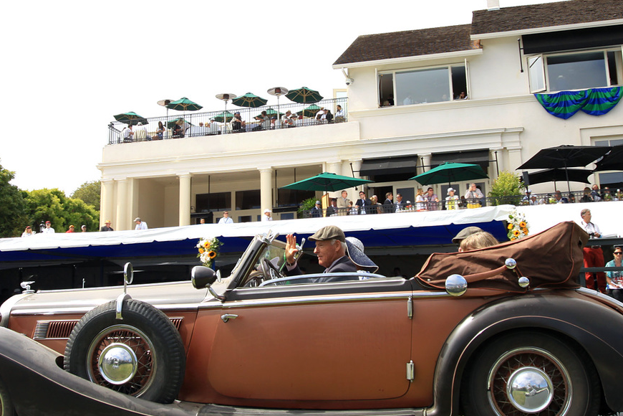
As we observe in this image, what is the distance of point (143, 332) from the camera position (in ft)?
16.1

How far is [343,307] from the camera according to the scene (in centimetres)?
484

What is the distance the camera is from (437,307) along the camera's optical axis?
4.81 meters

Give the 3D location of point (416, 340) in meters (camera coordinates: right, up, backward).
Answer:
(0.73, -0.91, -4.76)

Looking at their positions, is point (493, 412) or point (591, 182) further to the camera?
point (591, 182)

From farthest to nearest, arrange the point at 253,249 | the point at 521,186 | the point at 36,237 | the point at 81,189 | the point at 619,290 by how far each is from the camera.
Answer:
the point at 81,189 → the point at 521,186 → the point at 36,237 → the point at 619,290 → the point at 253,249

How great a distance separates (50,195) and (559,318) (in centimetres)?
5688

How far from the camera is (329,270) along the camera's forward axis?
5.40 meters

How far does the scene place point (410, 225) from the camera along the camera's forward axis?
49.8ft

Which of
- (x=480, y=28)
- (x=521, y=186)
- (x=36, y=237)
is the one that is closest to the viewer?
(x=36, y=237)

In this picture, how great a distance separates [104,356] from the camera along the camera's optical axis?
4.97 metres

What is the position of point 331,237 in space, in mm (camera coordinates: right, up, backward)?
(170, -245, -5693)

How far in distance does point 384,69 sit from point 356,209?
9.19 meters

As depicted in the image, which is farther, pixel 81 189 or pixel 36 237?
pixel 81 189

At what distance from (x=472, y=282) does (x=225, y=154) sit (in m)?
27.0

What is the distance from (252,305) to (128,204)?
94.1 feet

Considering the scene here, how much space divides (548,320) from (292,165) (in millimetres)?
25978

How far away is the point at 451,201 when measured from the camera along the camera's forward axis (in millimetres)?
21890

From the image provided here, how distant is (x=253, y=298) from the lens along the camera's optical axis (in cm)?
500

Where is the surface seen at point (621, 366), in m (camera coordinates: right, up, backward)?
(2.05, -1.04, -4.58)

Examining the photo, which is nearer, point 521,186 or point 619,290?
point 619,290

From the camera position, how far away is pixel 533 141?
88.0 ft

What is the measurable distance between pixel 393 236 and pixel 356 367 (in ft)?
37.0
